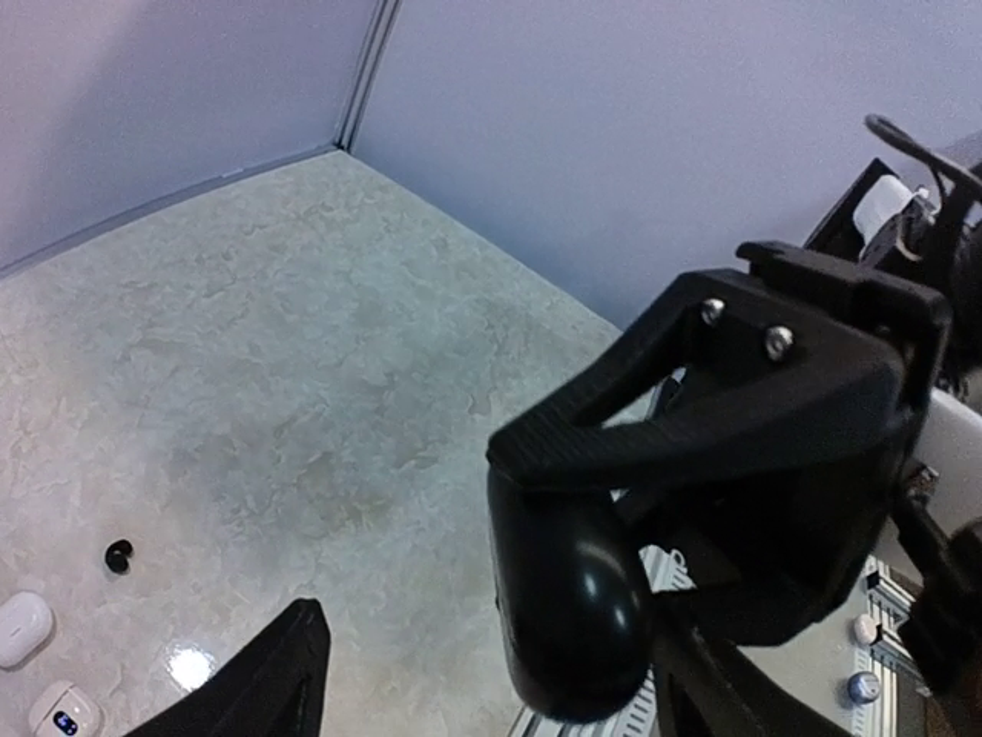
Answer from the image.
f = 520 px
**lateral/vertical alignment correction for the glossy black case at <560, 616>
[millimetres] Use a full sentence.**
Lining up the fingers on the glossy black case at <560, 616> means moving them 13 mm right and 10 mm up.

